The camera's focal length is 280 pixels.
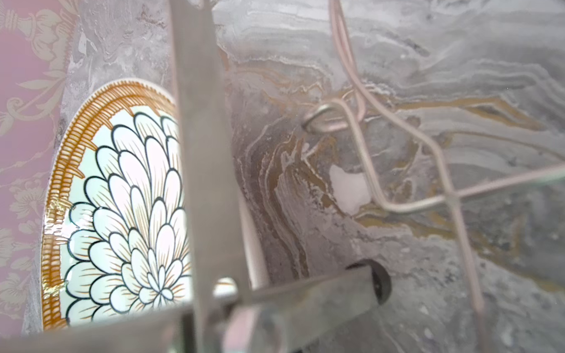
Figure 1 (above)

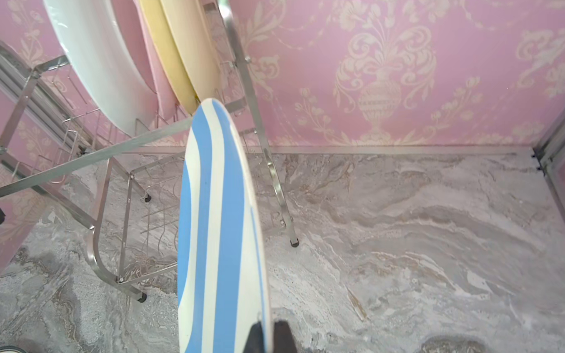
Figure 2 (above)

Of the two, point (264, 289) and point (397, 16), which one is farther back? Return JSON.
{"answer": "point (397, 16)"}
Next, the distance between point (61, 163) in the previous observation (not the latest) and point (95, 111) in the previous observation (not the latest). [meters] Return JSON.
{"answer_m": 0.052}
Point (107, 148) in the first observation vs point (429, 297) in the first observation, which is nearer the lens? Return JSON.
{"answer": "point (429, 297) in the first observation"}
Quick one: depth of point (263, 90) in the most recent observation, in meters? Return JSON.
{"answer_m": 0.596}
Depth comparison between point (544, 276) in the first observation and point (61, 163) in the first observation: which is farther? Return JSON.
{"answer": "point (61, 163) in the first observation"}
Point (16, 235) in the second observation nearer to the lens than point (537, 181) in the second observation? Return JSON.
{"answer": false}
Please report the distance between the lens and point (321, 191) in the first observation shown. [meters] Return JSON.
{"answer_m": 0.125}
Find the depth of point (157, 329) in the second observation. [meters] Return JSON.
{"answer_m": 0.490}
